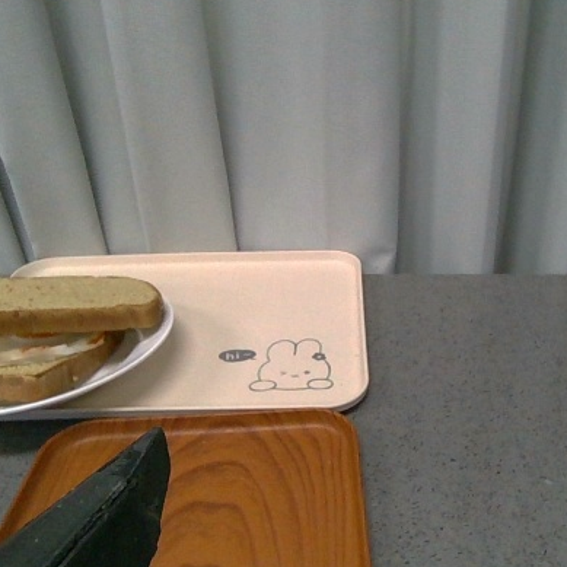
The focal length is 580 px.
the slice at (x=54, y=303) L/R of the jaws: left
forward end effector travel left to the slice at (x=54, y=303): 0.324 metres
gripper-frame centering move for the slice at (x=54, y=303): left: 0.244 metres; down: 0.155 metres
